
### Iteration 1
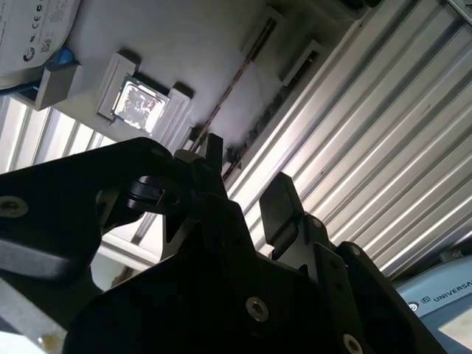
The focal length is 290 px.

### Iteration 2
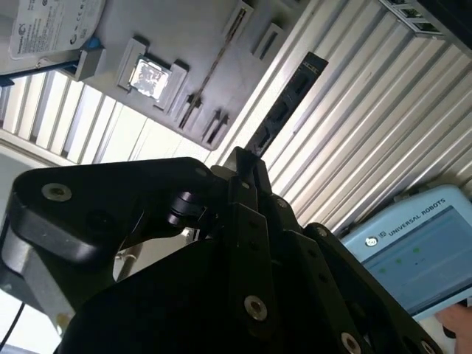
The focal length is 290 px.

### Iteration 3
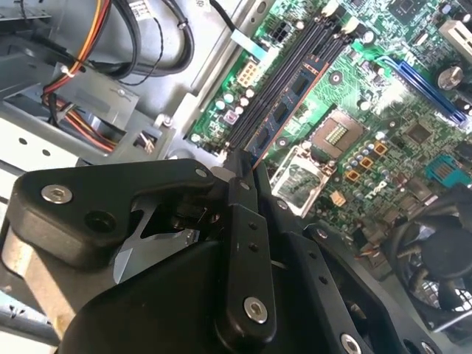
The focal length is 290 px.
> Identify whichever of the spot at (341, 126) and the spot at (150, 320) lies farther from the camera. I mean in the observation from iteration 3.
spot at (341, 126)
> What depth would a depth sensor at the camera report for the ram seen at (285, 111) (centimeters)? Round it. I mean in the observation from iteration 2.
14
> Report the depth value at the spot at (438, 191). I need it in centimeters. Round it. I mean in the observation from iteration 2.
36
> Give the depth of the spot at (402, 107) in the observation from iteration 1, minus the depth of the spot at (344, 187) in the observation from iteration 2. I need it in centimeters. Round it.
-15
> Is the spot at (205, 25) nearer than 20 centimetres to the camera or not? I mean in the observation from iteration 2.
Nope.
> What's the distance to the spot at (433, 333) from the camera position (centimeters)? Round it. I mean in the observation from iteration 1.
35
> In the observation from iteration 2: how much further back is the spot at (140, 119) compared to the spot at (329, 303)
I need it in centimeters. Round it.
28
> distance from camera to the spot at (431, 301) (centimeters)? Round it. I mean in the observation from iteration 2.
45
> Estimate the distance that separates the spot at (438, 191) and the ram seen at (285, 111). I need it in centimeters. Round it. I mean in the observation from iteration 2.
33
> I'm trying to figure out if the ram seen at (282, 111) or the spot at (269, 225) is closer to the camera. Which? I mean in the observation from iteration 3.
spot at (269, 225)
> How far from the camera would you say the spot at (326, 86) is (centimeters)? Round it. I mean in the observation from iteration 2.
33
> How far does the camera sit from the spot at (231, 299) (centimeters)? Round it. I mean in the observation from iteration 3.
6
